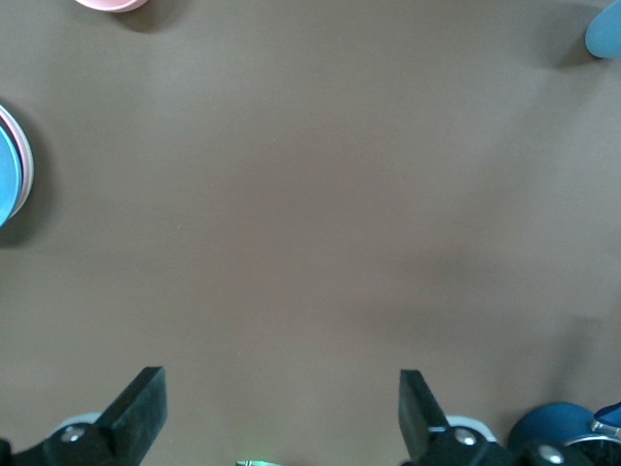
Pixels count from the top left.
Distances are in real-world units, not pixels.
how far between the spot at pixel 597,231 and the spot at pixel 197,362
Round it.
Approximately 25 in.

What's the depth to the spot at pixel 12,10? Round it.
It's 21 in away.

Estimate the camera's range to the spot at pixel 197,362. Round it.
25 in.

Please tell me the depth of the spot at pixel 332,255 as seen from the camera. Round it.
About 23 in from the camera.

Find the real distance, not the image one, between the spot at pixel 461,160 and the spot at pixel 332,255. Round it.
9 in or so.

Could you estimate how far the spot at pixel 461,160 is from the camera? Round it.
The camera is 22 in from the spot at pixel 461,160.

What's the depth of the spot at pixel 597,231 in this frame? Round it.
I'd estimate 22 in.

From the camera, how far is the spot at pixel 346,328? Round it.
Maybe 24 in.

